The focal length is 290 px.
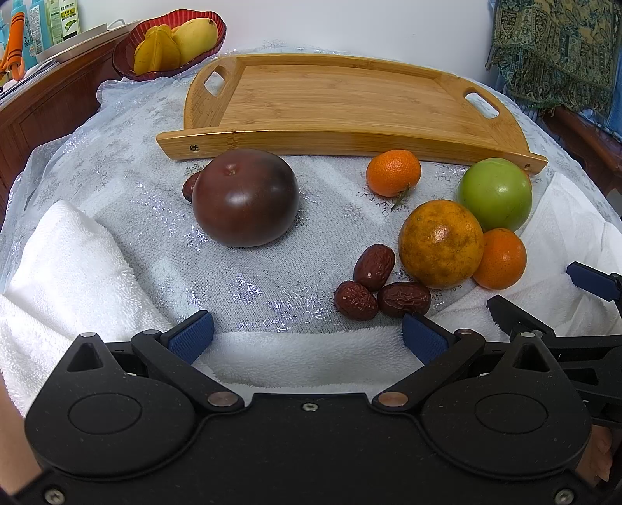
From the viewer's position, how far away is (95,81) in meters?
0.36

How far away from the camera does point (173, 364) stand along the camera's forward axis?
7.2 cm

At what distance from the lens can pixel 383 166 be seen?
18.9 centimetres

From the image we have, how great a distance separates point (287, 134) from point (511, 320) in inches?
7.79

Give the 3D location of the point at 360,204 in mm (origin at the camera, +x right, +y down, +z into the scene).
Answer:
(37, -29, 205)

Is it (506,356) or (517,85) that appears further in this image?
(517,85)

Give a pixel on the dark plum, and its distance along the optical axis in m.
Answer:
[244,198], 0.153 m

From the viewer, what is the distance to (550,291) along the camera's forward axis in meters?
0.16

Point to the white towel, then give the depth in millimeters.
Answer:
[311,349], 143 millimeters

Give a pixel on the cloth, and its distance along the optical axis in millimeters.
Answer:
[155, 163], 225 millimeters

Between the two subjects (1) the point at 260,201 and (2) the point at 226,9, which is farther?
(2) the point at 226,9

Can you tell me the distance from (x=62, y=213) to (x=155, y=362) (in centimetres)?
14.6

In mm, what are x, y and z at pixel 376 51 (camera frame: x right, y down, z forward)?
(177, -506, 622)

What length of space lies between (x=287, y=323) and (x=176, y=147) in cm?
16.4

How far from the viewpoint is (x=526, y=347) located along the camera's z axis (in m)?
0.07

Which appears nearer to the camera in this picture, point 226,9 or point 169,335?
point 169,335

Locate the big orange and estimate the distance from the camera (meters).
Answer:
(441, 242), 0.143 meters

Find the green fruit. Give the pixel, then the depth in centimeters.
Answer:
(496, 194), 16.4 centimeters

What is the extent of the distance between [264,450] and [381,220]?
0.17 m

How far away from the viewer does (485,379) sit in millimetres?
60

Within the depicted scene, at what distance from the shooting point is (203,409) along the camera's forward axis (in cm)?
5.6

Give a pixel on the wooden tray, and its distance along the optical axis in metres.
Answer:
[342, 97], 0.296 metres

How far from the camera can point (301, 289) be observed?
0.16 metres
